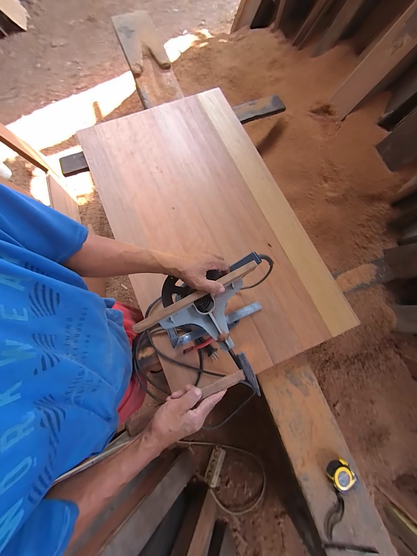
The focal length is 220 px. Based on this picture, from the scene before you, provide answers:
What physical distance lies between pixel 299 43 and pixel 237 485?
2.258 meters

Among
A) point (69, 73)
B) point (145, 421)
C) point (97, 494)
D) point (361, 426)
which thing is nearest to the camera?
point (97, 494)

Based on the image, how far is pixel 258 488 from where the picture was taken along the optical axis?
110.4 cm

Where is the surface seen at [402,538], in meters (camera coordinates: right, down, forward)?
(0.791, 1.060, 0.888)

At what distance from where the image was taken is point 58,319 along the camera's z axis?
0.936 feet

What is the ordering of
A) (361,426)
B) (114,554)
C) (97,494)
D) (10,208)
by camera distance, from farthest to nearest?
1. (361,426)
2. (114,554)
3. (97,494)
4. (10,208)

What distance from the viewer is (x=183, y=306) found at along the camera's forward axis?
473 millimetres

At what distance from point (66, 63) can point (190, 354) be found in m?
2.649

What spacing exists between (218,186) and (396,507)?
56.67 inches

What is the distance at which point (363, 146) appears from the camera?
32.92 inches

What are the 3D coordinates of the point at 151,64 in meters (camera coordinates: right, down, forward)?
(-0.261, -0.984, 1.005)

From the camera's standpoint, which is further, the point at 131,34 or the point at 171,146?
the point at 131,34

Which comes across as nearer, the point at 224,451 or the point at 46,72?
the point at 224,451

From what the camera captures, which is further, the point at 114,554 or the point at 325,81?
the point at 325,81

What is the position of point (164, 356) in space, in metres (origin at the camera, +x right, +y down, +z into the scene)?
(-0.136, 0.240, 0.668)

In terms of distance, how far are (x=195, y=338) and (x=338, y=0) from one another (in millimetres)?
1488

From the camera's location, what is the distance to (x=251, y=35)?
1.242 meters

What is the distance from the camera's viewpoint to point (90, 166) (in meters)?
0.838

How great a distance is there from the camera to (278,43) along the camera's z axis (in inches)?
44.27

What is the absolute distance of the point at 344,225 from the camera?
2.937ft

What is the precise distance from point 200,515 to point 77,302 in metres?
1.166

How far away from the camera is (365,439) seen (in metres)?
0.927

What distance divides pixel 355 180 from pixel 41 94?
7.891 ft
